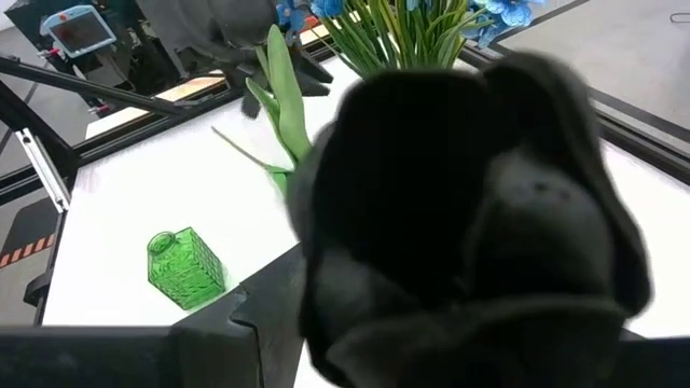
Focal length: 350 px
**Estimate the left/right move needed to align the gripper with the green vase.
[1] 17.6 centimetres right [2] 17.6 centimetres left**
2

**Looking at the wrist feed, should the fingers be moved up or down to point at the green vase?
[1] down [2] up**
1

